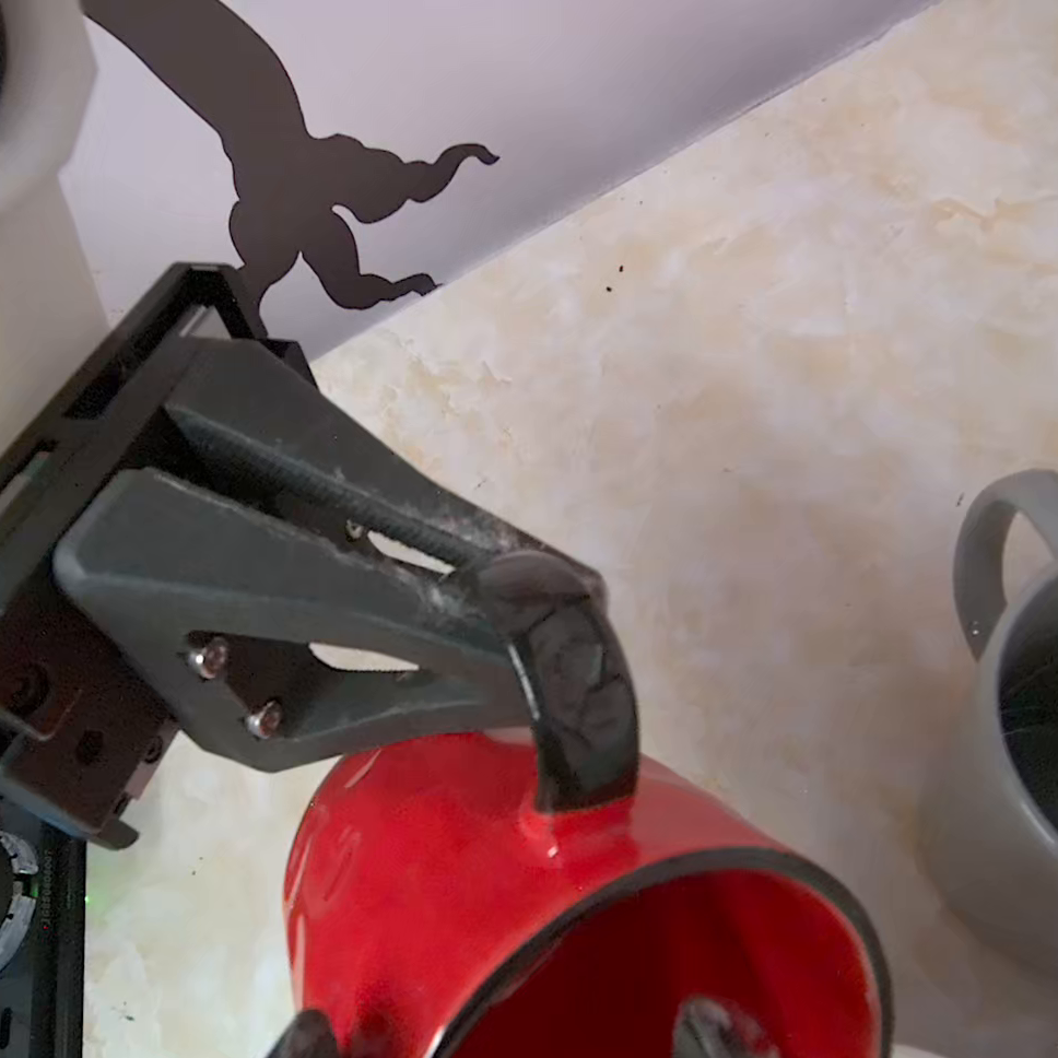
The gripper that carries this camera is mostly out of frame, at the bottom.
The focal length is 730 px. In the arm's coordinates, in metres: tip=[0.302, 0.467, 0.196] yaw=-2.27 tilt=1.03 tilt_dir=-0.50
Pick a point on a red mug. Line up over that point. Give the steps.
Red mug: pixel (518, 894)
Where the gripper would land: (490, 1042)
Gap right in the picture ≈ 0.008 m
Gap up in the picture ≈ 0.014 m
Picture right, in the arm's axes = (cos(yaw), sin(yaw)) = (cos(-2.27), sin(-2.27)) = (-0.644, -0.765)
Picture up, in the arm's axes = (-sin(yaw), cos(yaw)) = (0.765, -0.644)
Move = gap right × picture right + gap up × picture up = 0.008 × (-0.644, -0.765) + 0.014 × (0.765, -0.644) = (0.006, -0.015) m
Goal = tip + move = (0.302, 0.467) + (0.006, -0.015) = (0.308, 0.452) m
Length of the move = √(0.006² + (-0.015)²) = 0.016 m
Lined up already (within 0.02 m)? 0.016 < 0.02, so yes
